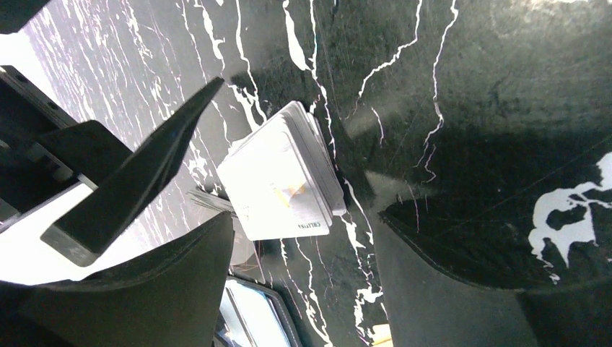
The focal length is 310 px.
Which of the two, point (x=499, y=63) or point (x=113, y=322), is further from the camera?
point (x=499, y=63)
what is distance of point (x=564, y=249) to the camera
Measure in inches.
4.0 inches
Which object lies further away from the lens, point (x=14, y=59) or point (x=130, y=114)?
point (x=14, y=59)
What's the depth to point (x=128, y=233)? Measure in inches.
26.8 inches
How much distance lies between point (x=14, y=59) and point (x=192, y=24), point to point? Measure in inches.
27.1 inches
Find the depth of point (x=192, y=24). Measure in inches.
7.9 inches
